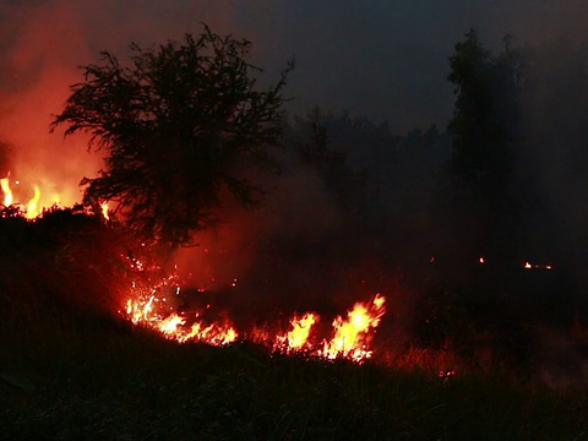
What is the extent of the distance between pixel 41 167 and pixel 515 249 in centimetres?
1707

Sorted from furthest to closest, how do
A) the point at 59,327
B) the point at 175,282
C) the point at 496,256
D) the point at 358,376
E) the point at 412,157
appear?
the point at 412,157, the point at 496,256, the point at 175,282, the point at 59,327, the point at 358,376

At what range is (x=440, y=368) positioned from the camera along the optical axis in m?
7.88

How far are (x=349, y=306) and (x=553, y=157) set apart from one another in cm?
1712

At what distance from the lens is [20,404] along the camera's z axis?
487 centimetres

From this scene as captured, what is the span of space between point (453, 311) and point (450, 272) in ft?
32.9

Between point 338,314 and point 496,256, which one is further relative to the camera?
point 496,256

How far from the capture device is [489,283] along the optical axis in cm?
2382

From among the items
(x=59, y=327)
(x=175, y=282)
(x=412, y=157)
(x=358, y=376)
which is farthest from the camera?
(x=412, y=157)

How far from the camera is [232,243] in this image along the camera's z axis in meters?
17.4

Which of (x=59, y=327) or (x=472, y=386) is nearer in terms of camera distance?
(x=472, y=386)

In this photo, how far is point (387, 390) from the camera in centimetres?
602

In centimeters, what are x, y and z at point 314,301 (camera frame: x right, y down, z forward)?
(40, 161, 1392)

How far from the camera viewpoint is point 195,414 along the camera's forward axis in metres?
4.70

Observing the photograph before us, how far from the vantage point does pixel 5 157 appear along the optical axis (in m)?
22.3

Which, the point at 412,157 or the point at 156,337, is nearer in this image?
the point at 156,337

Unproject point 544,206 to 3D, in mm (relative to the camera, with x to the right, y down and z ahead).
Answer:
(9734, -547, 27101)

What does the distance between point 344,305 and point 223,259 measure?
3.64 m

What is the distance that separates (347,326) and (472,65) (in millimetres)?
19641

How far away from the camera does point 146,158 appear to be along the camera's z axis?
13.2 meters

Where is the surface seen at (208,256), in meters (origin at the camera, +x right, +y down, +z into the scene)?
(-1.91, 0.81, 15.96)

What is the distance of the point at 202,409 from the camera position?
4786mm

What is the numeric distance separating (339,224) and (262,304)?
31.7ft
